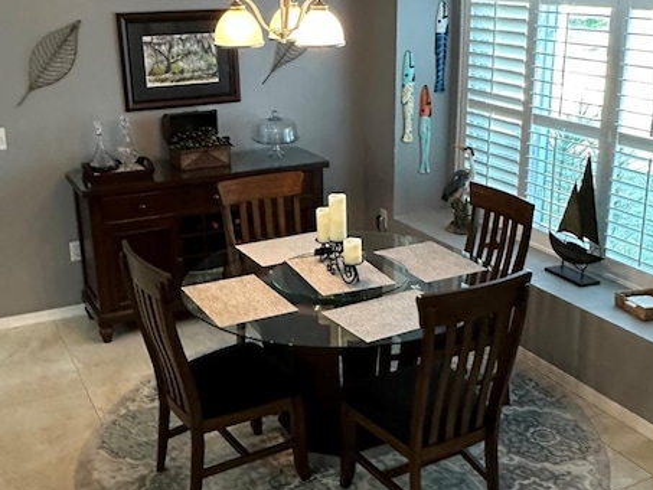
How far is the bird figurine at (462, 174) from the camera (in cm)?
475.4
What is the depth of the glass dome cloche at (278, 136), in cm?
480.9
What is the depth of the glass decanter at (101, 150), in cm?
423.4
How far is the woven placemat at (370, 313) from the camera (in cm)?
289.5
